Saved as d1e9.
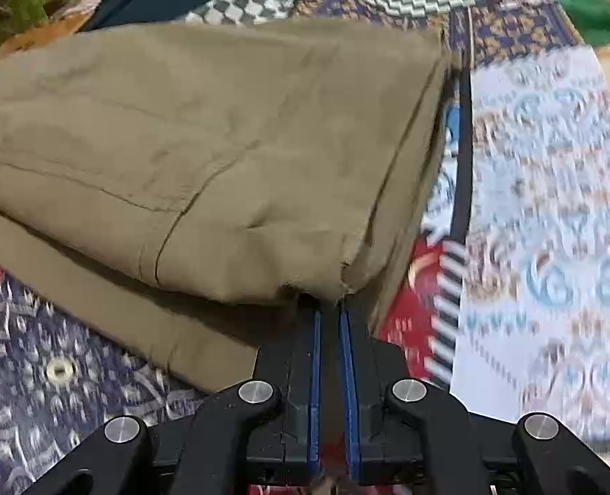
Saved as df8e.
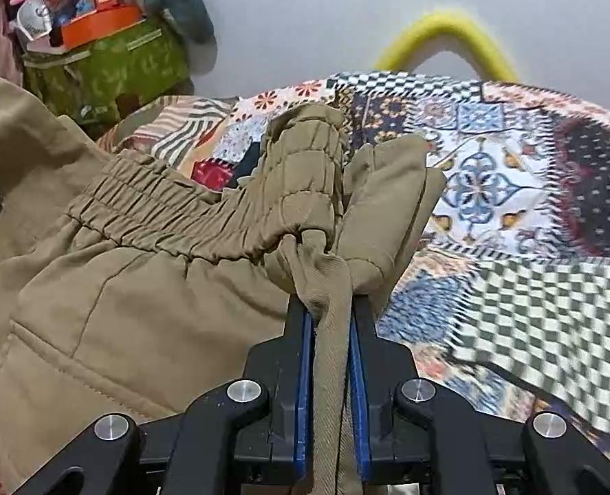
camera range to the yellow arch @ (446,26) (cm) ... 111.7
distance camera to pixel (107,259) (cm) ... 16.4
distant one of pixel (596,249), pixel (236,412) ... pixel (596,249)
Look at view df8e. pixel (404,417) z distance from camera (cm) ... 7.5
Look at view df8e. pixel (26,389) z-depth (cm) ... 14.1
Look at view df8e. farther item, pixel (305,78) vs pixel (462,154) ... pixel (305,78)
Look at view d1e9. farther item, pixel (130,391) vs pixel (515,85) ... pixel (515,85)
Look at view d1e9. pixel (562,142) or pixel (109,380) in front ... pixel (109,380)
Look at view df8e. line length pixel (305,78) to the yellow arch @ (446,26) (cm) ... 55.4
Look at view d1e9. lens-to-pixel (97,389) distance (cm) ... 12.7
